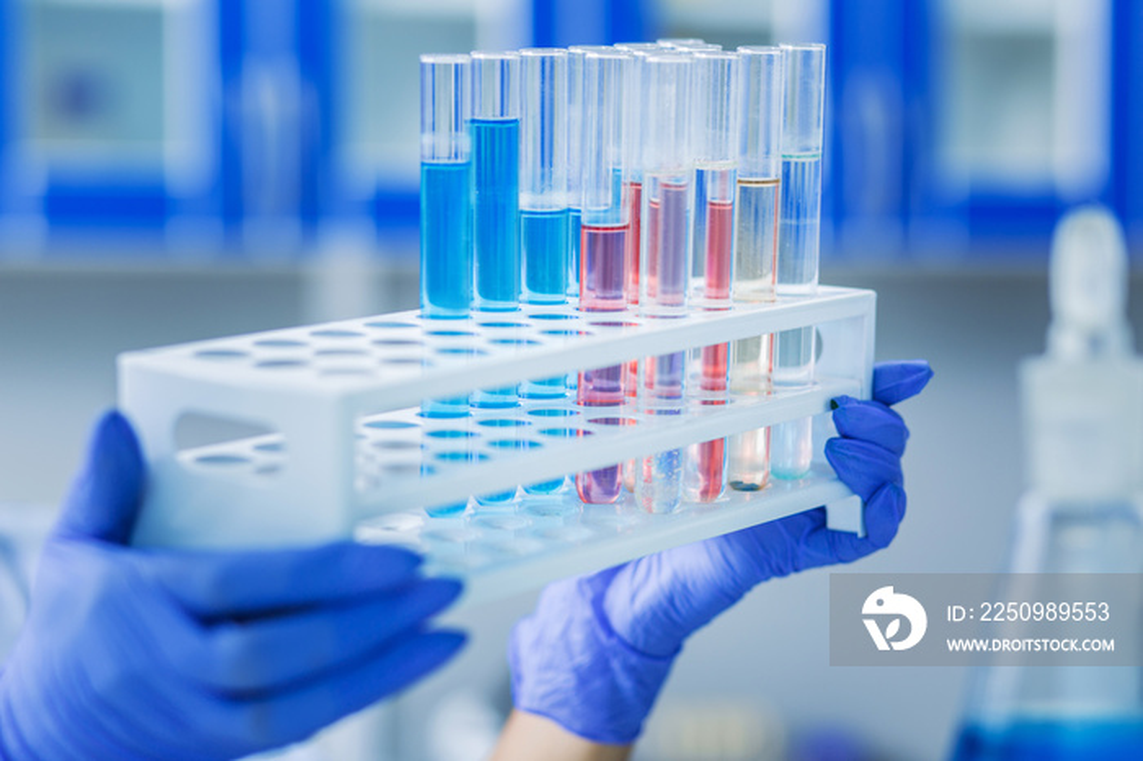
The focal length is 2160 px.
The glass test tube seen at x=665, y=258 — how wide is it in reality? 1.5 centimetres
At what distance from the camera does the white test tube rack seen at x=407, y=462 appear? 62.6 centimetres
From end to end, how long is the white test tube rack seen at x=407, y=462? 21.2 centimetres
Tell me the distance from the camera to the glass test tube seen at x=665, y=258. 69.2 centimetres
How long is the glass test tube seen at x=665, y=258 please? 14.6 centimetres
